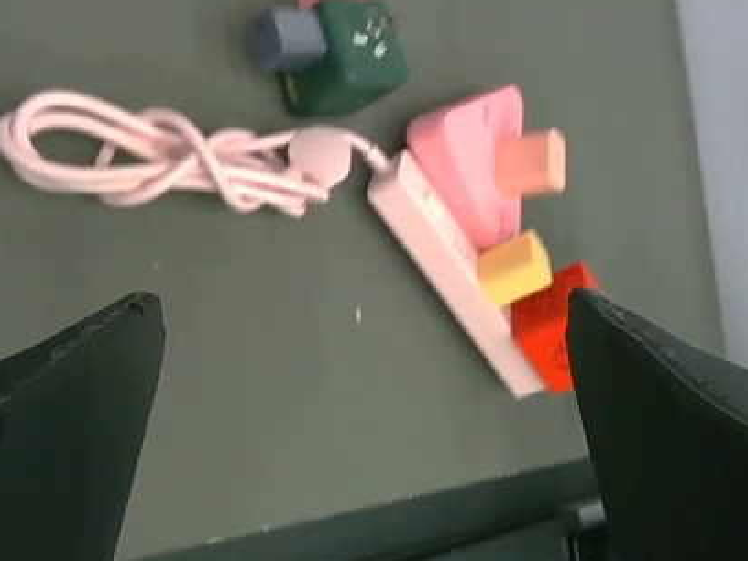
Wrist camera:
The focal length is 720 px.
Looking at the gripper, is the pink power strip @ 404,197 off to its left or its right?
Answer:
right
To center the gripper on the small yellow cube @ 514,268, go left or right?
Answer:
right
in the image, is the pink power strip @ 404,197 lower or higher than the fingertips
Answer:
higher
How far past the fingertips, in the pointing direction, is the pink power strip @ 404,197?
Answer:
22.1 cm
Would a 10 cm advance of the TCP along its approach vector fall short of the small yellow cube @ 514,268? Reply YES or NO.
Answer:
YES
